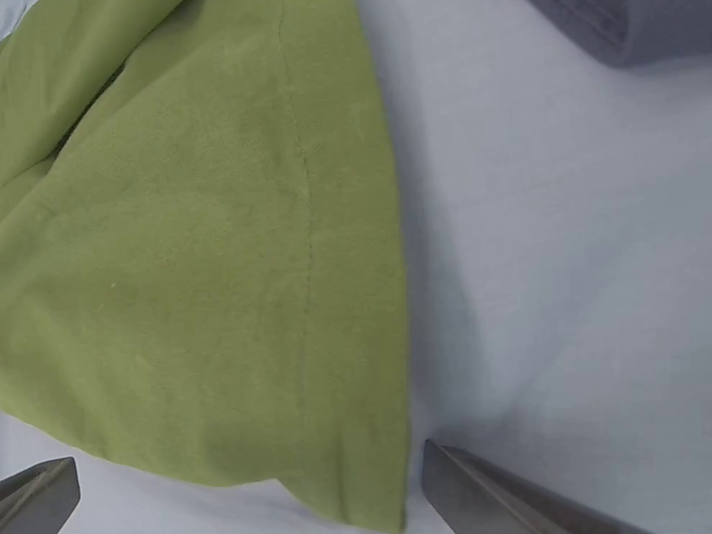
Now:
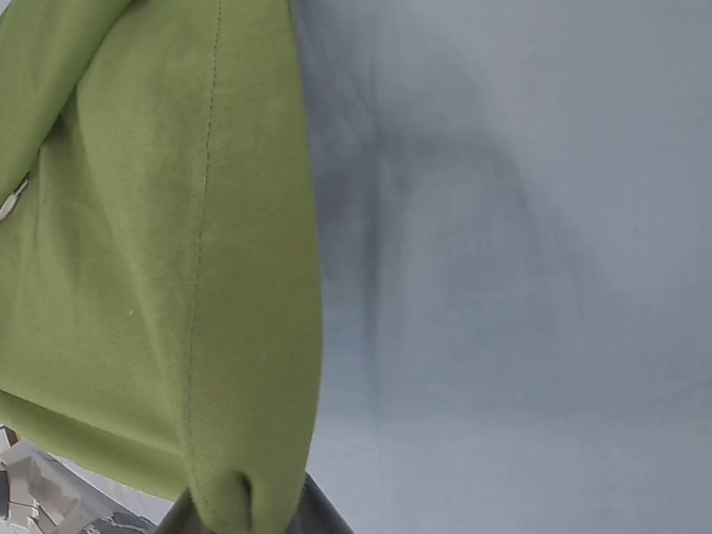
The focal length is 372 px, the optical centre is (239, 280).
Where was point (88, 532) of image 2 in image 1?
out of view
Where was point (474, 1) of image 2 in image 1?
[542, 364]
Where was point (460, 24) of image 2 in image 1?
[512, 390]
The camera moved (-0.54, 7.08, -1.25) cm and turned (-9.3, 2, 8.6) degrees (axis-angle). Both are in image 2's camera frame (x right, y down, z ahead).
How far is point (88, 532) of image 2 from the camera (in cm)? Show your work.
Match in image 1: out of view, so can't triangulate
Depth ≈ 27.3 cm
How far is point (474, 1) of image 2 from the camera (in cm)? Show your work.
Match in image 1: (542, 364)
Lens distortion: too large to triangulate
Depth ≈ 7.3 cm
